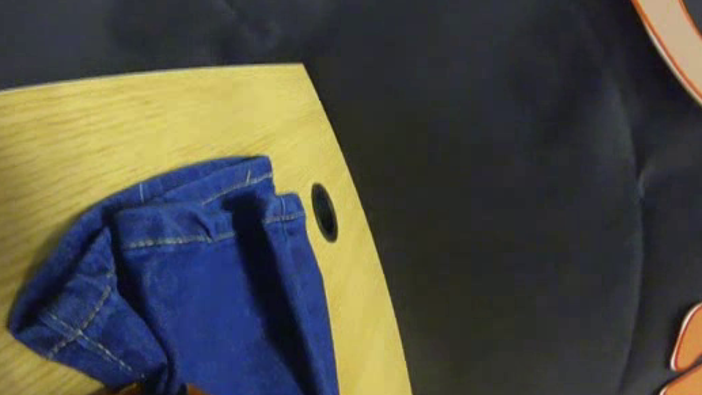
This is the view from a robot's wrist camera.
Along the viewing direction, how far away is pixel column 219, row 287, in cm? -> 17.1 centimetres
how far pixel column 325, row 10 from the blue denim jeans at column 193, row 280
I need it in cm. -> 34.3 centimetres
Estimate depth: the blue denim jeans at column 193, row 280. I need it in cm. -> 15.4 centimetres
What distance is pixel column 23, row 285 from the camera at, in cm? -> 9.2 centimetres
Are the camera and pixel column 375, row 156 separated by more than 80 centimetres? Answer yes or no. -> no
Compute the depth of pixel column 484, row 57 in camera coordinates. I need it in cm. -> 40.0 centimetres
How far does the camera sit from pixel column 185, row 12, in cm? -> 35.1 centimetres
